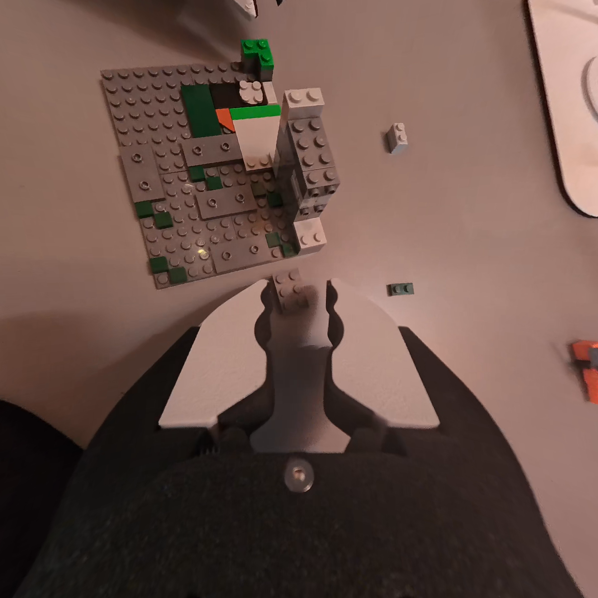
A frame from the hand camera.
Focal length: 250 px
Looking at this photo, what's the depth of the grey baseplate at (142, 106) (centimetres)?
14.6cm
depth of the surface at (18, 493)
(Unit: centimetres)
10.5cm
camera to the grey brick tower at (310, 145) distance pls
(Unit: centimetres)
11.1cm
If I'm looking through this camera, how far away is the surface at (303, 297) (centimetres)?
15.3cm
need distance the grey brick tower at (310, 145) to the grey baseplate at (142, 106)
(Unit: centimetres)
11.1cm
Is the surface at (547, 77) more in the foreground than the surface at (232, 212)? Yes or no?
no
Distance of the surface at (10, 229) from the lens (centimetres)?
13.0cm
